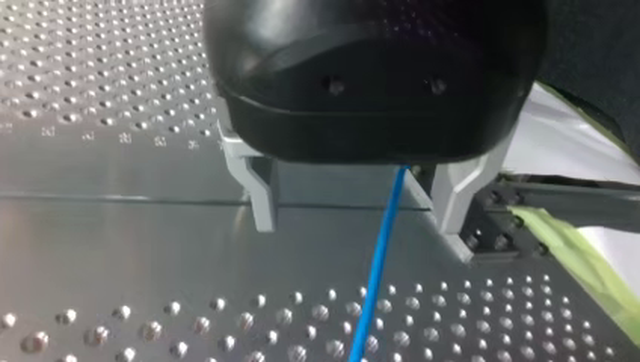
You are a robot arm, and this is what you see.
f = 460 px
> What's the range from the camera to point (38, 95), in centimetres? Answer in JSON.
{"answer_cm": 27.6}
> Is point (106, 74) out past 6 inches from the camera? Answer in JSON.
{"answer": true}
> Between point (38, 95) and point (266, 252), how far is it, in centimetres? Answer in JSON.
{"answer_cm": 17.0}
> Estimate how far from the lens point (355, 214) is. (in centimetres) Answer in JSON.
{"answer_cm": 30.2}
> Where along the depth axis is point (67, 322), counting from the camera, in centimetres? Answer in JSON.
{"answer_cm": 17.7}
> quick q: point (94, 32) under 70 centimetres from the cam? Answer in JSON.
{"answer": true}
